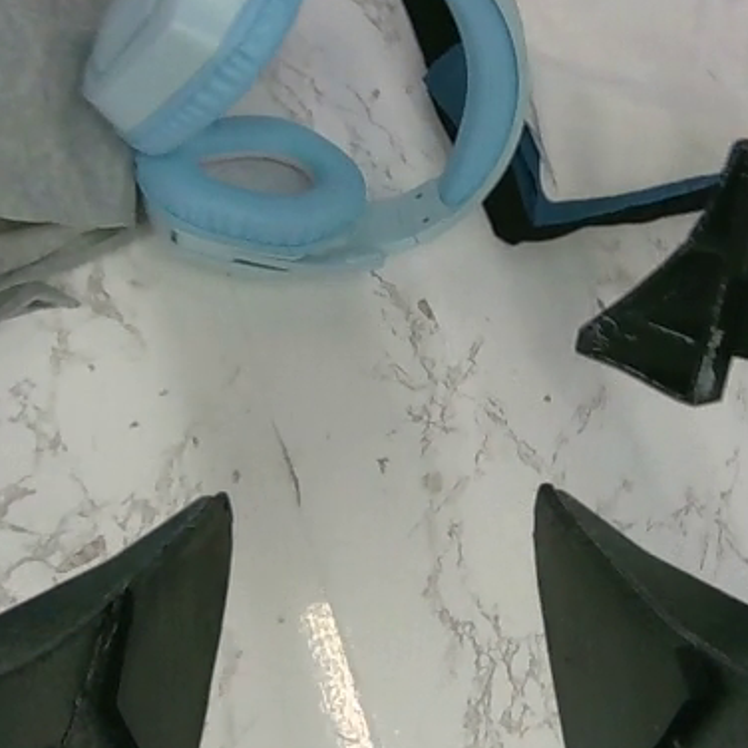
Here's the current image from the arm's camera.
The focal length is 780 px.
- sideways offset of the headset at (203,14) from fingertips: Left by 7.3 centimeters.
